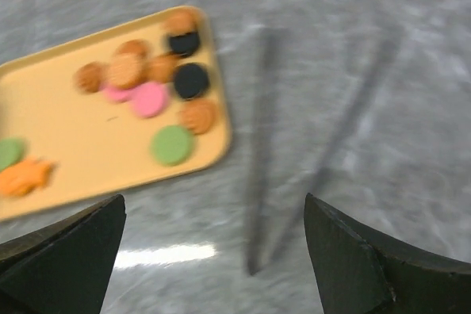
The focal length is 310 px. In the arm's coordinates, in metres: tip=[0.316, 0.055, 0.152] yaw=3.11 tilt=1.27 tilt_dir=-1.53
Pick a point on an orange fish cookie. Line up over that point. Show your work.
Orange fish cookie: at (29, 174)
Going straight down, the gripper lands at: (255, 245)
Gap right in the picture ≈ -0.246 m
Gap up in the picture ≈ 0.078 m
Picture right, in the arm's axes = (cos(yaw), sin(yaw)) = (cos(3.11), sin(3.11)) = (-1.000, 0.032)
Picture up, in the arm's axes = (-sin(yaw), cos(yaw)) = (-0.032, -1.000)
Move = gap right × picture right + gap up × picture up = -0.246 × (-1.000, 0.032) + 0.078 × (-0.032, -1.000) = (0.244, -0.086) m
Target = tip + move = (0.316, 0.055) + (0.244, -0.086) = (0.560, -0.031) m
Length of the move = √(0.244² + (-0.086)²) = 0.259 m
Lined up to begin with (within 0.02 m)? 0.259 ≥ 0.02, so no
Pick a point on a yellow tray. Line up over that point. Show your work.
Yellow tray: at (96, 141)
Going straight down, the gripper lands at: (255, 245)
Gap right in the picture ≈ -0.177 m
Gap up in the picture ≈ 0.117 m
Picture right, in the arm's axes = (cos(yaw), sin(yaw)) = (cos(3.11), sin(3.11)) = (-1.000, 0.032)
Picture up, in the arm's axes = (-sin(yaw), cos(yaw)) = (-0.032, -1.000)
Move = gap right × picture right + gap up × picture up = -0.177 × (-1.000, 0.032) + 0.117 × (-0.032, -1.000) = (0.173, -0.123) m
Target = tip + move = (0.316, 0.055) + (0.173, -0.123) = (0.489, -0.068) m
Length of the move = √(0.173² + (-0.123)²) = 0.212 m
Lined up to begin with (within 0.02 m)? 0.212 ≥ 0.02, so no
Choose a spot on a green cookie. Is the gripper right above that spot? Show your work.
Green cookie: at (6, 151)
Going straight down, the gripper lands at: (255, 245)
Gap right in the picture ≈ -0.295 m
Gap up in the picture ≈ 0.114 m
Picture right, in the arm's axes = (cos(yaw), sin(yaw)) = (cos(3.11), sin(3.11)) = (-1.000, 0.032)
Picture up, in the arm's axes = (-sin(yaw), cos(yaw)) = (-0.032, -1.000)
Move = gap right × picture right + gap up × picture up = -0.295 × (-1.000, 0.032) + 0.114 × (-0.032, -1.000) = (0.291, -0.123) m
Target = tip + move = (0.316, 0.055) + (0.291, -0.123) = (0.607, -0.068) m
Length of the move = √(0.291² + (-0.123)²) = 0.316 m
Lined up (within 0.02 m)? 0.316 ≥ 0.02, so no
